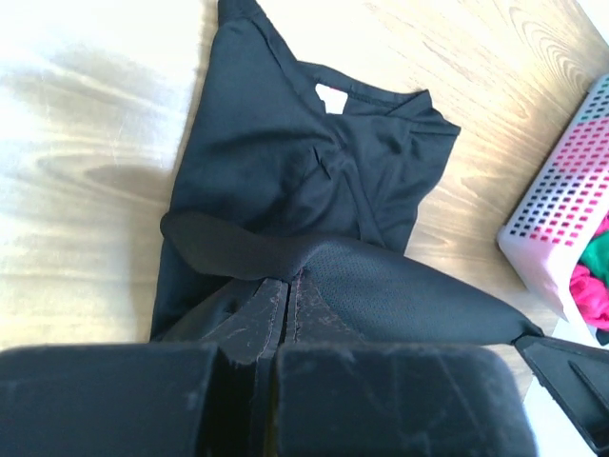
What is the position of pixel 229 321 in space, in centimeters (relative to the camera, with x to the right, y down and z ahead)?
(-1.9, 2.2, 9.2)

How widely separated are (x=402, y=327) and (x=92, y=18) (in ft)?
0.766

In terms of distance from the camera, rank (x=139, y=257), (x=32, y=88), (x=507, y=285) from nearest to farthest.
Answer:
(x=32, y=88)
(x=139, y=257)
(x=507, y=285)

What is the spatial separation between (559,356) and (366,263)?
178 millimetres

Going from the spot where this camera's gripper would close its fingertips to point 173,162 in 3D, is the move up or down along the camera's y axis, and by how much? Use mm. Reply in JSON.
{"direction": "up", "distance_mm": 63}

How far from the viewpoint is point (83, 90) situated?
204 mm

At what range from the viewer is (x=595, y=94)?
48.5cm

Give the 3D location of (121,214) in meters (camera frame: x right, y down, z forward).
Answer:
(-0.117, -0.012, 0.233)

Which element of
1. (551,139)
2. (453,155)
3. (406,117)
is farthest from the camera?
(551,139)

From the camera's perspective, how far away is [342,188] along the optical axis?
0.318 m

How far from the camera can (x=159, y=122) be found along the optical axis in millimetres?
229

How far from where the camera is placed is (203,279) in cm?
25.6

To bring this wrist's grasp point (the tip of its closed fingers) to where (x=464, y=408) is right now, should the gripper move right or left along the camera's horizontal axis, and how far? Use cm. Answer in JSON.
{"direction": "right", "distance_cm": 1.9}

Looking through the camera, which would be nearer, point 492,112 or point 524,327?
point 524,327

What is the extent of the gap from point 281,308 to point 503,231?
45.5 centimetres

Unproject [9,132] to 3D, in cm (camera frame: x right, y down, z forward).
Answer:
(-15.5, -5.3, 19.2)

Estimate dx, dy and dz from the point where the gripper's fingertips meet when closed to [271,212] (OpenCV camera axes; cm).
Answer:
(-2.1, -3.2, 13.7)

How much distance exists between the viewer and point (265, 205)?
0.282 meters

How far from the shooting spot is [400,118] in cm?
33.0

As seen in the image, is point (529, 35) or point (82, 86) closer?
point (82, 86)

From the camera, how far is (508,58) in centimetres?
39.3

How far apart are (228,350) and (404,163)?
31.5 cm

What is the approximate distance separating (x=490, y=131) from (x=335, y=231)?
232 mm

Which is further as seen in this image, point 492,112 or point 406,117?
point 492,112

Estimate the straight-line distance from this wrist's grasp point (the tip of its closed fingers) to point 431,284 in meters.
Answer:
0.107

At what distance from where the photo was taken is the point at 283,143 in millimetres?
276

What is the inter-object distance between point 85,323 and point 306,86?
22.3cm
